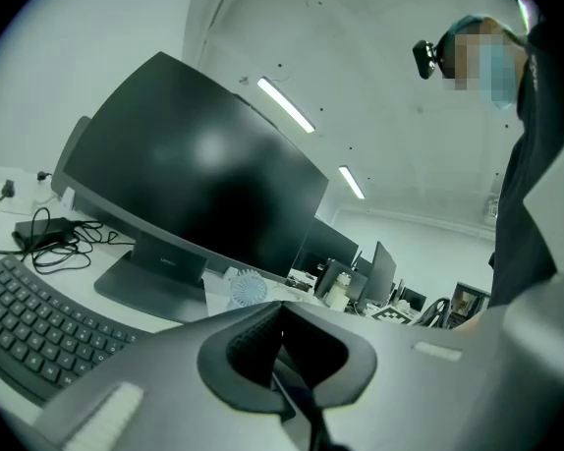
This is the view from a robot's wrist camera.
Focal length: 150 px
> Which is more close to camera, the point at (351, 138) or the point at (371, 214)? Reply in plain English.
The point at (351, 138).
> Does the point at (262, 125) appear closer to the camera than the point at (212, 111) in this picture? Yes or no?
no
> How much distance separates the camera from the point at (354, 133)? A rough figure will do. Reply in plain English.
It's about 98 inches away.
